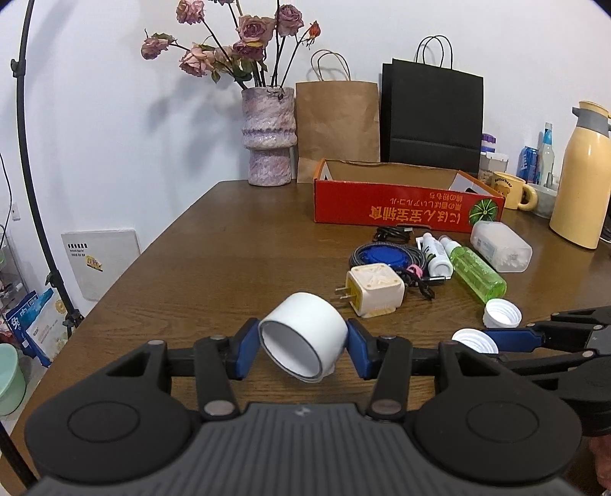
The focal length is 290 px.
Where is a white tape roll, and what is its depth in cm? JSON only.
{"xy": [304, 333], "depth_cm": 12.6}
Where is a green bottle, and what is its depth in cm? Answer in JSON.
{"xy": [476, 272], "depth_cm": 26.9}
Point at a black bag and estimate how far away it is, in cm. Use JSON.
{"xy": [431, 107], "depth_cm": 56.3}
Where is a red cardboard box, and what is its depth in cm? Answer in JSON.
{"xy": [351, 192], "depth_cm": 42.0}
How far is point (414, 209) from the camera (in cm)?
42.0
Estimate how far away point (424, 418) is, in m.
0.05
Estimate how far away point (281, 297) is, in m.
0.28
